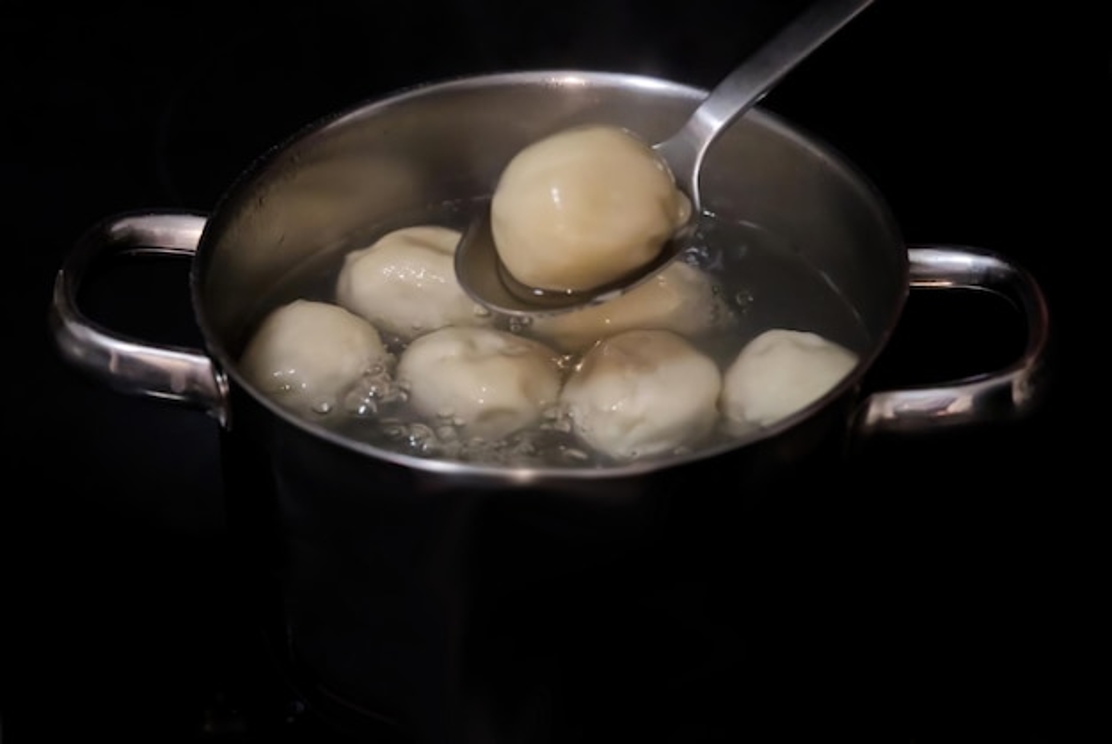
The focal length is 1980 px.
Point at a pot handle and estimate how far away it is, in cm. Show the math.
Location: (123, 348)
Endpoints: (103, 221), (160, 398)
Span in pixels = √((160 - 103)² + (398 - 221)²) = 186 px
True span ≈ 4.8 cm
Distance from the camera = focal length · true span / span in pixels = 1980 · 4.8 / 186 = 51.1 cm
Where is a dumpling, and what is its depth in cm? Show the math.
Location: (642, 311)
Endpoints: (533, 332), (716, 293)
Span in pixels = √((716 - 533)² + (332 - 293)²) = 187 px
True span ≈ 5.6 cm
Distance from the camera = focal length · true span / span in pixels = 1980 · 5.6 / 187 = 59.3 cm
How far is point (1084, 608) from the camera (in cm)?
57.8
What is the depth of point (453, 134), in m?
0.612
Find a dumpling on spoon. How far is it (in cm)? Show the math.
Location: (583, 208)
Endpoints: (494, 237), (674, 180)
Span in pixels = √((674 - 494)² + (237 - 180)²) = 189 px
True span ≈ 5.3 cm
Distance from the camera = focal length · true span / span in pixels = 1980 · 5.3 / 189 = 55.5 cm
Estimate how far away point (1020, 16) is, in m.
0.684
